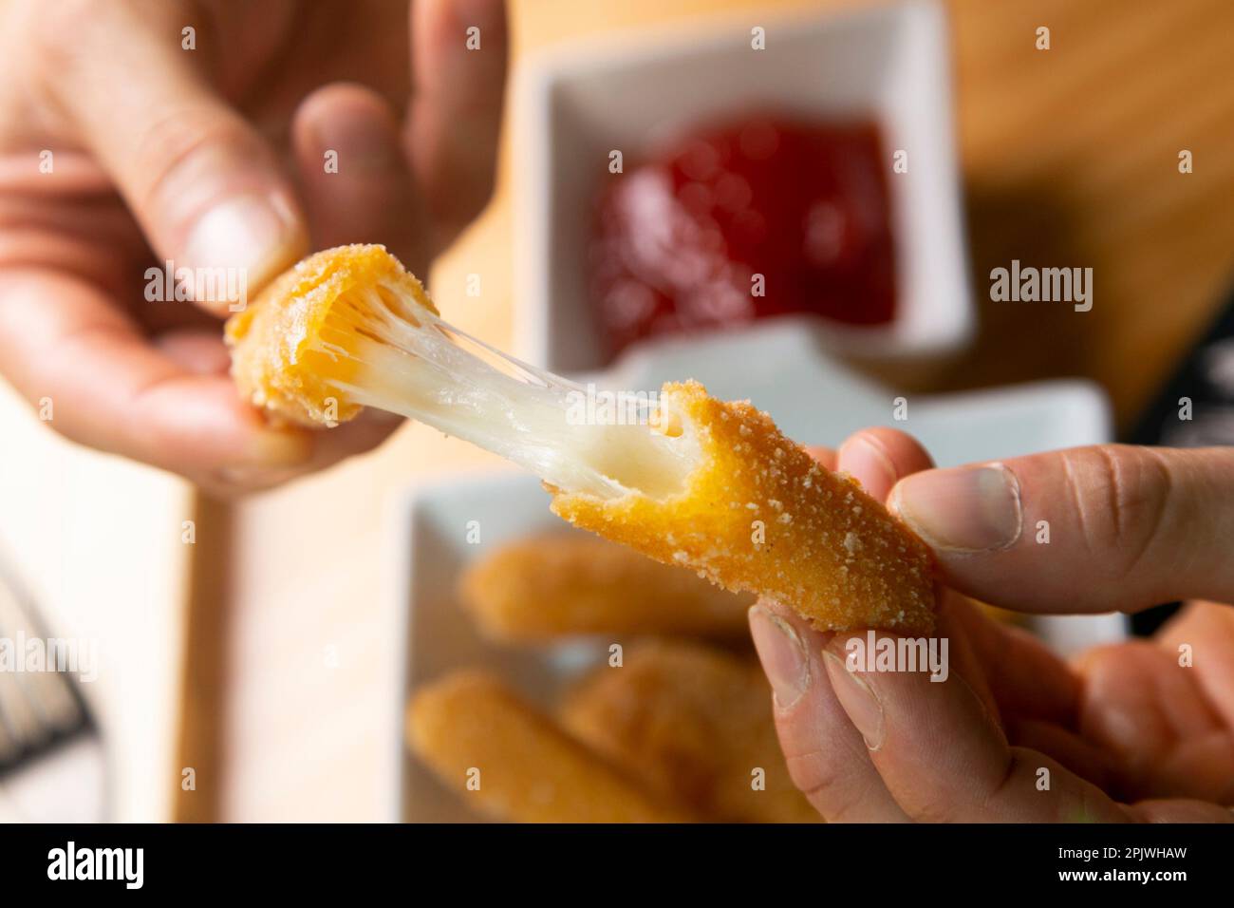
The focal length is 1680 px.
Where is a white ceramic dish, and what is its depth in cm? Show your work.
Location: (797, 413)
Edges: (393, 605), (1089, 383)
Apparent span = sqrt((1089 - 393)^2 + (605 - 383)^2) = 731 px
True span ≈ 14.3 cm
Distance from the camera = focal length * true span / apparent span = 1680 * 14.3 / 731 = 32.9 cm
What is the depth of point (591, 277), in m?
0.363
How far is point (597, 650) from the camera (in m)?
0.348
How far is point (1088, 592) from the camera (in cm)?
22.5
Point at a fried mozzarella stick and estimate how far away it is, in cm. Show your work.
Location: (583, 463)
Edges: (252, 305), (933, 596)
Apparent span = sqrt((933 - 252)^2 + (596 - 305)^2) = 741 px
True span ≈ 8.8 cm
Distance from the camera = focal length * true span / apparent span = 1680 * 8.8 / 741 = 20.0 cm
